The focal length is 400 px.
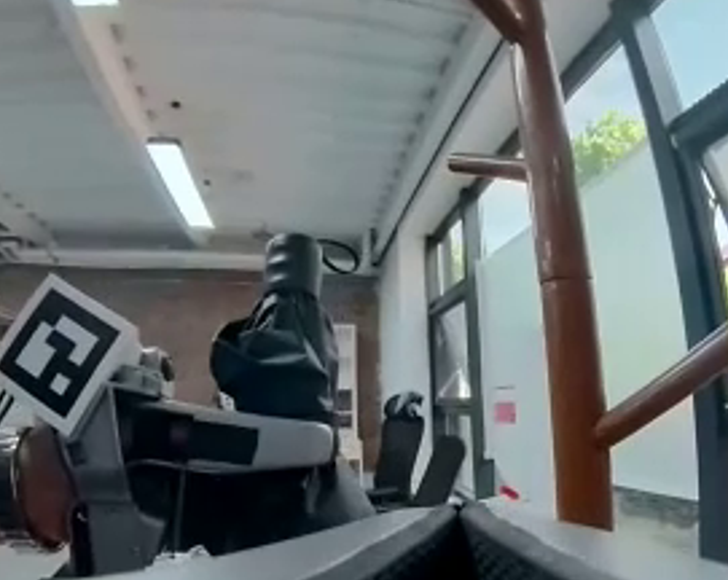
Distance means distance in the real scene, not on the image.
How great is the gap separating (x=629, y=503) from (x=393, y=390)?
2572mm

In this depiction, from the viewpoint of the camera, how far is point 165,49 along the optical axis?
1.942 m

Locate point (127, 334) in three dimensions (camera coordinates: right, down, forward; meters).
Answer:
(-0.122, 0.022, 0.204)

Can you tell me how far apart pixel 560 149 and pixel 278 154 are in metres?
2.908

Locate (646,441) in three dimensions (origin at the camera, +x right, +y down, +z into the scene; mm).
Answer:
(916, 517, 1080)

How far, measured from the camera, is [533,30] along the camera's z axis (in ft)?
0.814

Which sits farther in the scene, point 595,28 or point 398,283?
point 398,283

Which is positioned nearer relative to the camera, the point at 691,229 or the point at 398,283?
the point at 691,229

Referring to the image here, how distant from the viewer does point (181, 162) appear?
7.799 ft

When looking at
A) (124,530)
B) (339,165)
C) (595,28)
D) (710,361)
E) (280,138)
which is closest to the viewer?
(710,361)

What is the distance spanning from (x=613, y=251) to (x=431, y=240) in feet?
7.256

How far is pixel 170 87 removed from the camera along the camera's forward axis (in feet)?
7.280

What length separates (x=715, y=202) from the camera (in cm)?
86.4

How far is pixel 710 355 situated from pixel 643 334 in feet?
4.144

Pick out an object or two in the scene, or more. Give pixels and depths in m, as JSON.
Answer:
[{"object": "coat stand", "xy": [543, 229], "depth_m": 0.220}]

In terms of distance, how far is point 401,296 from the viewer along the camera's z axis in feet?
11.199

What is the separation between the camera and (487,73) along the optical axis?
1.728 metres

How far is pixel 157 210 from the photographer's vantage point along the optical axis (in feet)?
11.951
